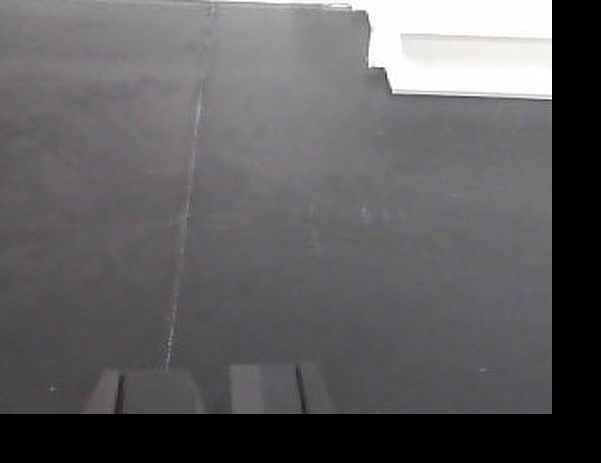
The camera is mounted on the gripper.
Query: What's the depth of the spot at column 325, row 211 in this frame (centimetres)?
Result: 45.8 cm
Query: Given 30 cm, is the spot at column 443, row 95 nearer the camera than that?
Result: no
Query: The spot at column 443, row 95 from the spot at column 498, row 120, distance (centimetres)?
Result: 5.0 cm
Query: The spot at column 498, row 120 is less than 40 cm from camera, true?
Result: no
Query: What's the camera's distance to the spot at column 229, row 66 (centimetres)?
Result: 62.8 cm
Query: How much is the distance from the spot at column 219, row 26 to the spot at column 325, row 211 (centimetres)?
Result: 29.5 cm
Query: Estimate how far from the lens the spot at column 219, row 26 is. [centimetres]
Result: 69.7 cm
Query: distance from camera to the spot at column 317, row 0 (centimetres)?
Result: 78.9 cm
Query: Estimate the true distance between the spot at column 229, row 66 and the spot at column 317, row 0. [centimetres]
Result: 19.7 cm
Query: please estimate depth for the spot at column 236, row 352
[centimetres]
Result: 35.3 cm
